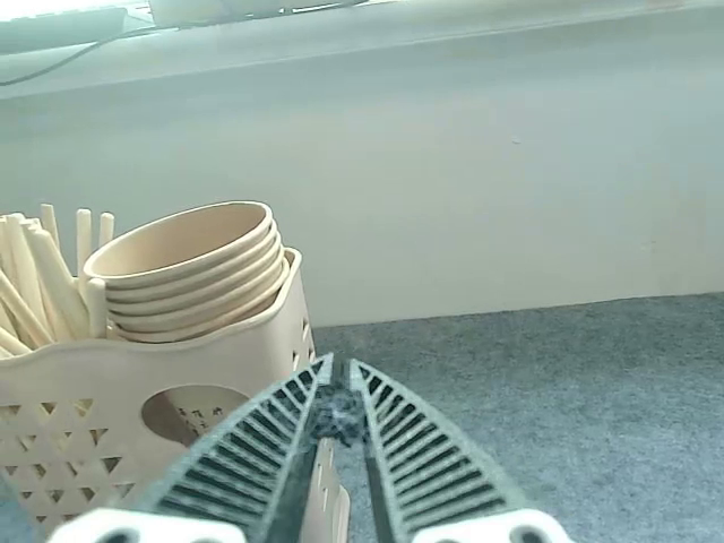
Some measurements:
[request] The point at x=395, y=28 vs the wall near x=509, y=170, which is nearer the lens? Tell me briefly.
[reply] The point at x=395, y=28 is closer.
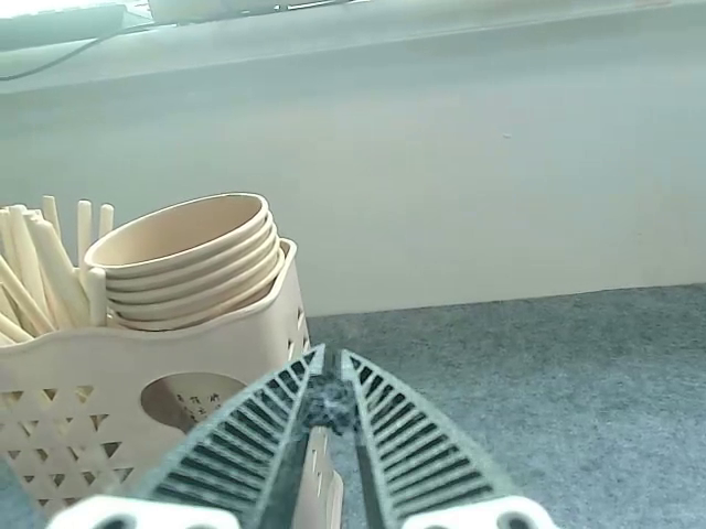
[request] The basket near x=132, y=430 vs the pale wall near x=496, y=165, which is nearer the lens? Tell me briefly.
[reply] The basket is closer.
